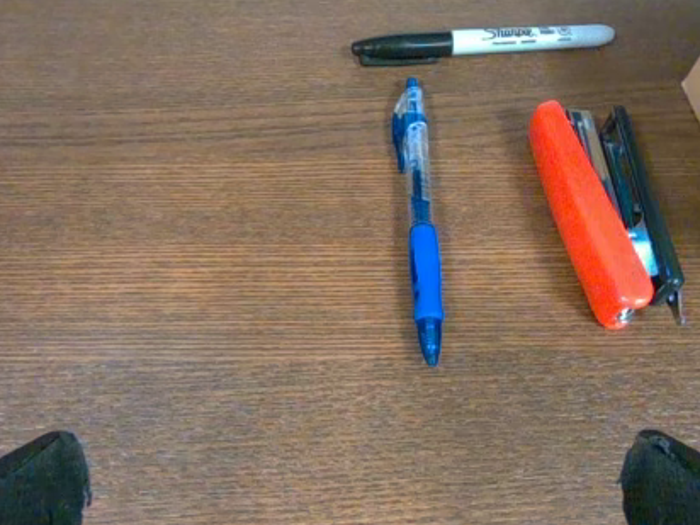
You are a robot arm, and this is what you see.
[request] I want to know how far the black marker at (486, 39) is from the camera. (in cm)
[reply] Approximately 27.8 centimeters.
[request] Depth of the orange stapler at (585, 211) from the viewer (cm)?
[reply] I'd say 21.2 centimeters.
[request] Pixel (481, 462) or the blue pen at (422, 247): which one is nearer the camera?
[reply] It's pixel (481, 462).
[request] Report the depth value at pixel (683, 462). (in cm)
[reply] Its depth is about 7.8 centimeters.
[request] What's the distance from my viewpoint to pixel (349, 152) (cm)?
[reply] Looks like 25.6 centimeters.
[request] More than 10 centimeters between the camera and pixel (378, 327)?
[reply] Yes.
